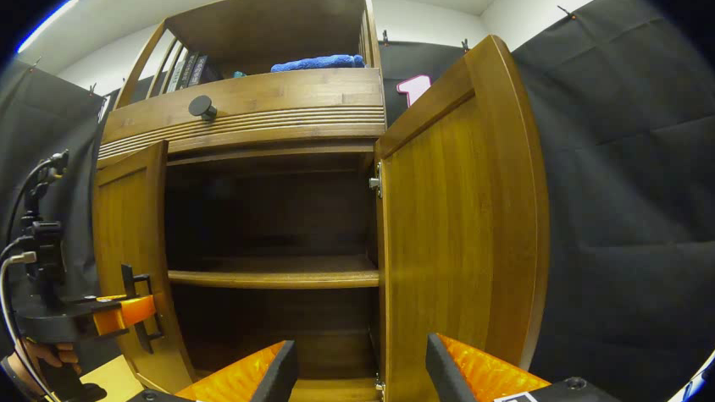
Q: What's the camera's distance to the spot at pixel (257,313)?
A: 29.1 inches.
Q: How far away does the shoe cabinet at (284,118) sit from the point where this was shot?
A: 15.7 inches.
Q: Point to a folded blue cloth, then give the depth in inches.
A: (318,62), 17.8 inches
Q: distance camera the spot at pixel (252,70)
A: 32.7 inches.
